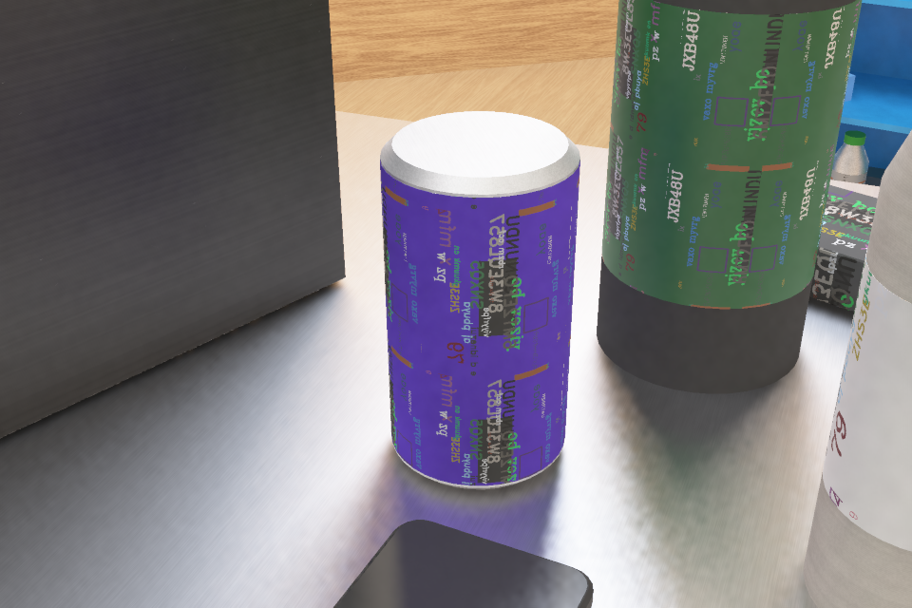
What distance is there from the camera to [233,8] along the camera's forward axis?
0.43m

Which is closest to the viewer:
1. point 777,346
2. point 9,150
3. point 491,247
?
point 491,247

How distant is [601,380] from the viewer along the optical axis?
462mm

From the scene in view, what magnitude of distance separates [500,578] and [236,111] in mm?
220

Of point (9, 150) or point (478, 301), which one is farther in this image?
point (9, 150)

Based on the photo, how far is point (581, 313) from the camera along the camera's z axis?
50.9 cm

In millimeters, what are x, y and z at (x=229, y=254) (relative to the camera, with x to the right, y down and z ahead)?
(-97, -21, 477)

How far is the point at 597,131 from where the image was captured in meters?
2.56

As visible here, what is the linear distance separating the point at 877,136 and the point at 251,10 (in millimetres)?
1593

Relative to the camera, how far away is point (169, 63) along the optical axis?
1.386 feet

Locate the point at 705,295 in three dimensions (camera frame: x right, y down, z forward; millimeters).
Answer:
(97, -3, 431)

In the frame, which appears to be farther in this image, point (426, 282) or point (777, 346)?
point (777, 346)

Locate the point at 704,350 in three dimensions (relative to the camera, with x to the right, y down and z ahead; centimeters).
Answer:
(9.9, 1.8, 44.3)

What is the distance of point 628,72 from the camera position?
1.363 ft

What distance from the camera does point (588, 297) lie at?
0.52 meters

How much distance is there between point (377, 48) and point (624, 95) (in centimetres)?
251.2

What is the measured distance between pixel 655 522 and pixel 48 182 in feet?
0.81

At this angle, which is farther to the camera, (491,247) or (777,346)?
(777,346)

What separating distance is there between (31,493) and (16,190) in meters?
0.11

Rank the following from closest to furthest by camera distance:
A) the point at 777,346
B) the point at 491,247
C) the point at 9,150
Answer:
the point at 491,247
the point at 9,150
the point at 777,346

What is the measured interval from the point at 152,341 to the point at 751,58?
26.1 centimetres

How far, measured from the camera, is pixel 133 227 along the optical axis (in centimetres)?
43.6

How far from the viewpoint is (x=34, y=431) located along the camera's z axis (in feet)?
1.42
